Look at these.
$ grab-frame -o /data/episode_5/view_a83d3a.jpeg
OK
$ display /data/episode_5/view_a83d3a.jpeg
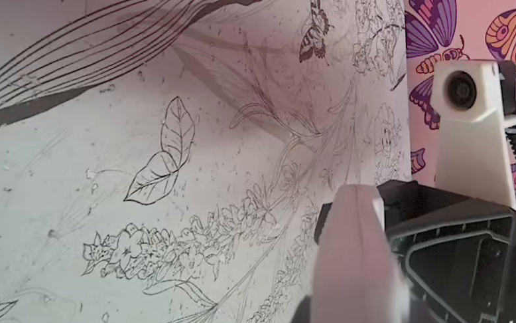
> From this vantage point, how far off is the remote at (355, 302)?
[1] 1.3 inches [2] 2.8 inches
[2]
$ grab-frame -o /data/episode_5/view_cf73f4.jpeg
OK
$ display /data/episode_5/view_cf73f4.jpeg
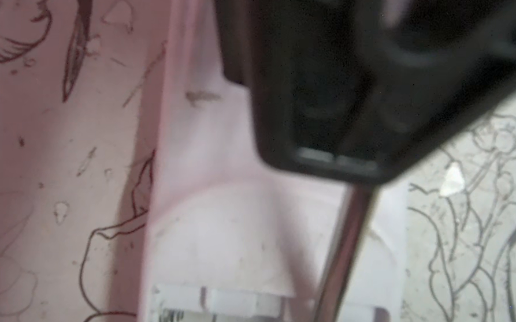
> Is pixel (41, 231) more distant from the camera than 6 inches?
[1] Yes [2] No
[2]
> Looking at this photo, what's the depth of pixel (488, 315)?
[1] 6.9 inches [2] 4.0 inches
[2]
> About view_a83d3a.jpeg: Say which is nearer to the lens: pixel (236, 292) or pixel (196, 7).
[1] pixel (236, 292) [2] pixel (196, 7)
[2]
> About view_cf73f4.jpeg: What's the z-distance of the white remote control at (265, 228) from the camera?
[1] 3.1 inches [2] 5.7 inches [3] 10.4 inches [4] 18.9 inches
[1]
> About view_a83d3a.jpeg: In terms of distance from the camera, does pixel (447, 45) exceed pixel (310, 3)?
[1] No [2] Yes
[2]
